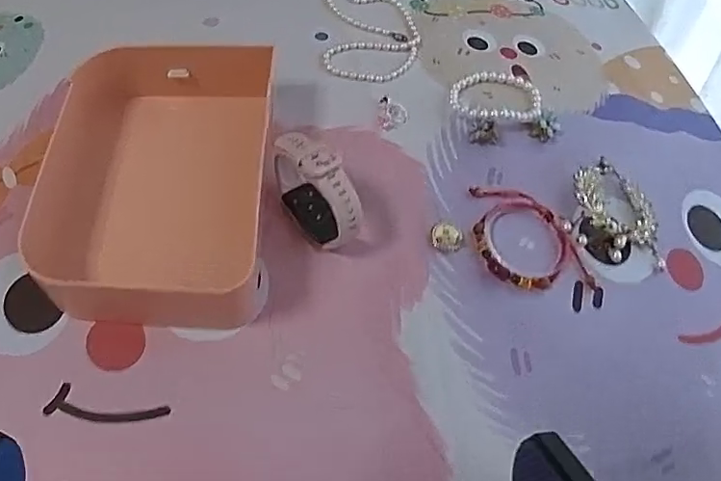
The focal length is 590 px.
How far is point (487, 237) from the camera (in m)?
0.343
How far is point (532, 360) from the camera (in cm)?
30.8
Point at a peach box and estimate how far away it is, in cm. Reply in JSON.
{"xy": [143, 209], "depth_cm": 35.9}
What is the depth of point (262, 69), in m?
0.381
